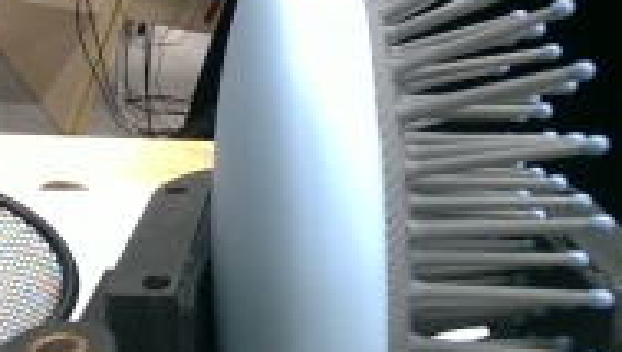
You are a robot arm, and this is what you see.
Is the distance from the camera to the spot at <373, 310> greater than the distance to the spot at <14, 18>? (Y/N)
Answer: N.
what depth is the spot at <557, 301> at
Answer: Close to 8.1 centimeters.
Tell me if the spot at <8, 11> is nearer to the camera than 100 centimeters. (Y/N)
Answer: N.
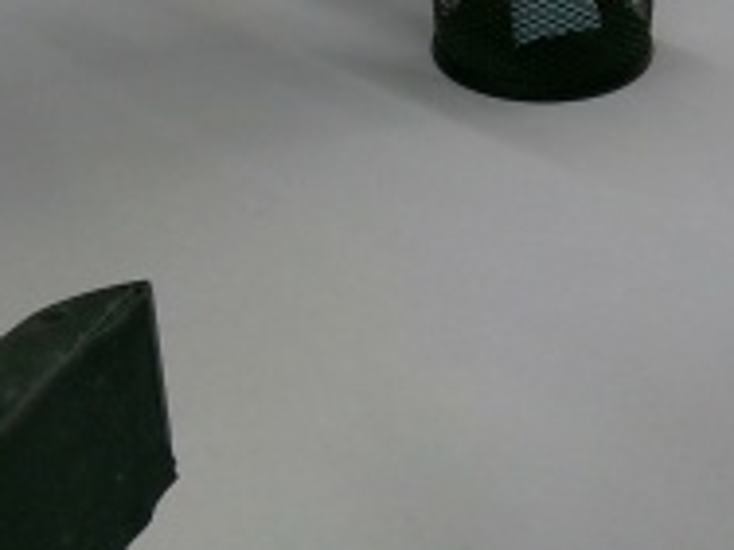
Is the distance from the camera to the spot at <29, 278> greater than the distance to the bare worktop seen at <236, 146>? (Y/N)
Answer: N.
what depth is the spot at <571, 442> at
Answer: Close to 18.0 centimeters.
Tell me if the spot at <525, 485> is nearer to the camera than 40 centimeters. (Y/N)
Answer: Y.
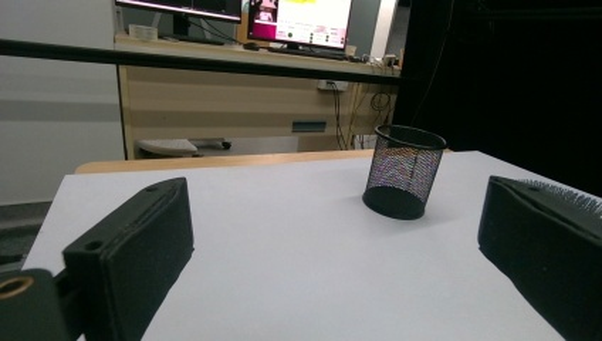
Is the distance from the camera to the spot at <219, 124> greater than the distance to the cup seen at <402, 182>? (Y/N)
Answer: Y.
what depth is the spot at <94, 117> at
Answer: Close to 122.7 centimeters.
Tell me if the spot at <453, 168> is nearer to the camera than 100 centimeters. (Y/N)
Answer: Y.
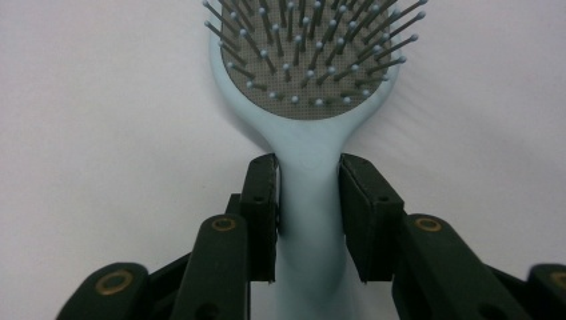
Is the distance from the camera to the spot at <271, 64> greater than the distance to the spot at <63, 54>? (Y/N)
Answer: N.
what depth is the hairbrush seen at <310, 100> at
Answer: Close to 8.8 centimeters.
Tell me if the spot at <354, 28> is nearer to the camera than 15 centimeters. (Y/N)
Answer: Y.
